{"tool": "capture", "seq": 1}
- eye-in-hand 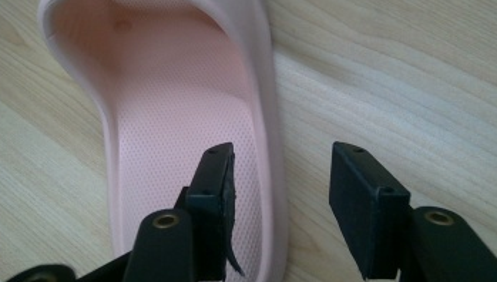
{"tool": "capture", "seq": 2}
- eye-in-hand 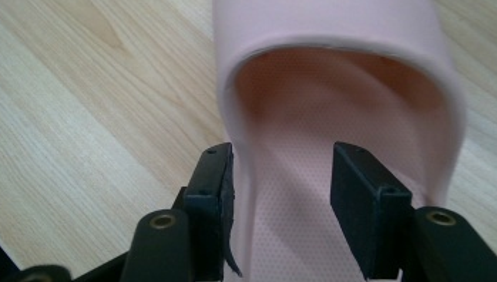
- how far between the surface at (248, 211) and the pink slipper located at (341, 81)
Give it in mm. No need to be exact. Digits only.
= 76
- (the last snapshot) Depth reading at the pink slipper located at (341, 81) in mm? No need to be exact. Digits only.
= 148
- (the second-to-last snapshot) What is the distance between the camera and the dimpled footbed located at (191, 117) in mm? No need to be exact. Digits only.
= 159
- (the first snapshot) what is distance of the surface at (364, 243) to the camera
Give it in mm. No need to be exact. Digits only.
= 74
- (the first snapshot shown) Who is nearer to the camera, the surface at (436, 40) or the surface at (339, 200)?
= surface at (339, 200)
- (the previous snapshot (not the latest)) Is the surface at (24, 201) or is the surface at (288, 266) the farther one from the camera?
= surface at (24, 201)
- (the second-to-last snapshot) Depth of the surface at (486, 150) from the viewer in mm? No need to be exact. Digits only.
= 163
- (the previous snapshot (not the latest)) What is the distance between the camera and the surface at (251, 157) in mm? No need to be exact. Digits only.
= 148
